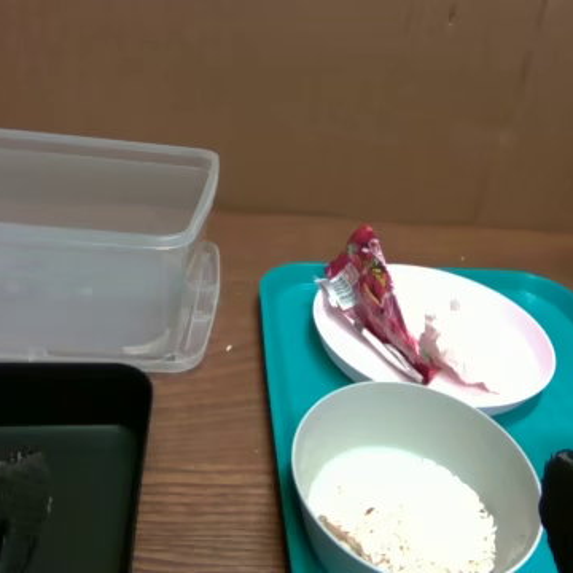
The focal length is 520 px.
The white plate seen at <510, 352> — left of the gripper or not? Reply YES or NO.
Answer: NO
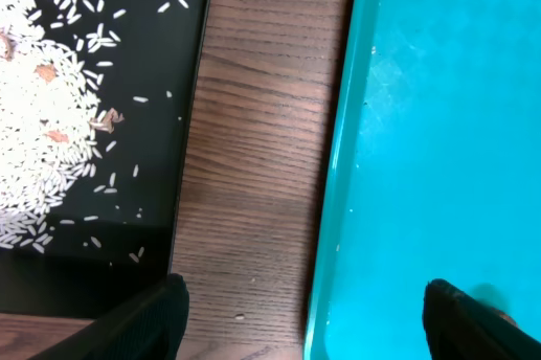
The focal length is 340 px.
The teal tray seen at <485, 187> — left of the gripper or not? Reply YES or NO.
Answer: NO
